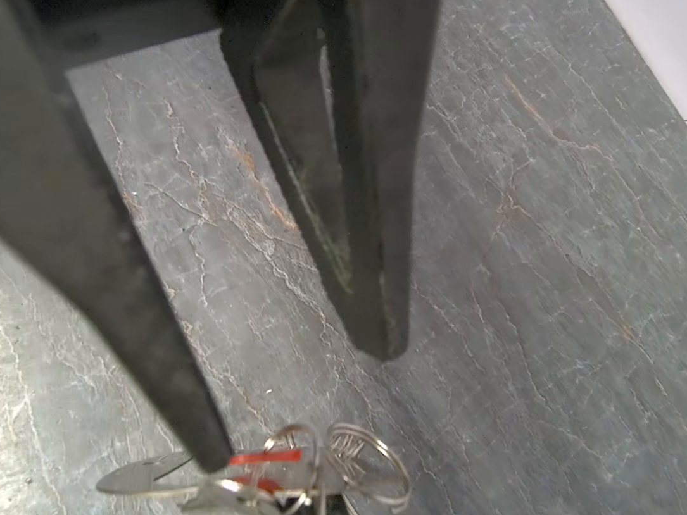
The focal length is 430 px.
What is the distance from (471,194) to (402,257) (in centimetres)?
29.9

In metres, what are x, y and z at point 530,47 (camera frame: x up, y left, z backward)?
(0.196, -0.185, -0.452)

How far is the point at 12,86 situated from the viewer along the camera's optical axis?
40 mm

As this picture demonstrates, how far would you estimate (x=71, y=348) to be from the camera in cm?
22.9

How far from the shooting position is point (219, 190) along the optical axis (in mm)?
293

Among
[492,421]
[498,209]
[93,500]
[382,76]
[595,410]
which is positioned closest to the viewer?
[382,76]

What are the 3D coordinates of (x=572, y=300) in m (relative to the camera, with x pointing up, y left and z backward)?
(-0.032, -0.175, -0.344)

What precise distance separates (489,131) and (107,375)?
1.139ft

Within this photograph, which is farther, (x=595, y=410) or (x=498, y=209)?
(x=498, y=209)

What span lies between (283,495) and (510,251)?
11.77 inches

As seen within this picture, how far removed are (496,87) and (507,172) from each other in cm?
8.9

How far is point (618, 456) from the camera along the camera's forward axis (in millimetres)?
305

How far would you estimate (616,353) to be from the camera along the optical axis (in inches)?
13.27

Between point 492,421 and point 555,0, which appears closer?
point 492,421

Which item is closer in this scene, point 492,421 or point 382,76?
point 382,76

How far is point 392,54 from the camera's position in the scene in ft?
0.202

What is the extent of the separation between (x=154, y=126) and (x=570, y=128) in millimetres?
367

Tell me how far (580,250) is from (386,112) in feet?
1.165

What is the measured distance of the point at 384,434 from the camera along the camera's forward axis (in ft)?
0.862

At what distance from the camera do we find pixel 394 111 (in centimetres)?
6.5

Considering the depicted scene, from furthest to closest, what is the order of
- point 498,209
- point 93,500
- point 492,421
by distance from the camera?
point 498,209, point 492,421, point 93,500

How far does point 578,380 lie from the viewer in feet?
1.045

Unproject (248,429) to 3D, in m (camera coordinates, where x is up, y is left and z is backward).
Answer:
(-0.094, 0.056, -0.241)
